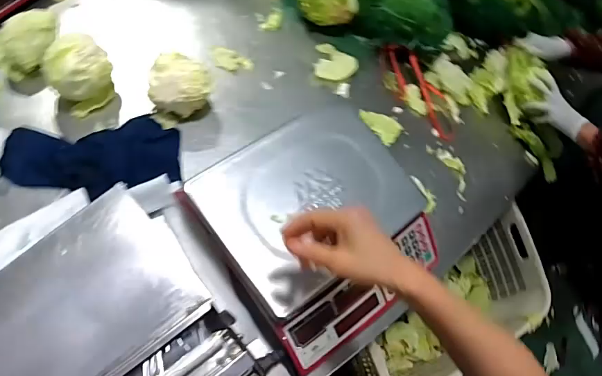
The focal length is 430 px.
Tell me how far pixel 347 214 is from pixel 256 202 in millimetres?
195

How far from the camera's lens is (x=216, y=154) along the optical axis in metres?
0.699

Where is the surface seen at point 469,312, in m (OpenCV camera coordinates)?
(0.167, 0.110, 0.374)

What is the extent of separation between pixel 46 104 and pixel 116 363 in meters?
0.518

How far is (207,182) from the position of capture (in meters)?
0.564

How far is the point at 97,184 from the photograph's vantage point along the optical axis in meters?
0.587

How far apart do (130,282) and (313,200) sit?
26.6cm

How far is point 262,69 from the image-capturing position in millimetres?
789

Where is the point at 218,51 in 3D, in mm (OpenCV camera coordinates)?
(-151, -270, 800)

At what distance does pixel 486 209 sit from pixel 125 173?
664 millimetres

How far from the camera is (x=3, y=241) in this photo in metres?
0.511

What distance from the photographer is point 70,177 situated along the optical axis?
589mm

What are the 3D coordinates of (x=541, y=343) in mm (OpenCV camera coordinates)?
(1071, 590, 1523)

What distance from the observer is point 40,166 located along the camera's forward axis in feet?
1.945

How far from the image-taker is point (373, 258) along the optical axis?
38.1 cm

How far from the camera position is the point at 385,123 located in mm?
805

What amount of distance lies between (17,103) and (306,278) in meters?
0.607
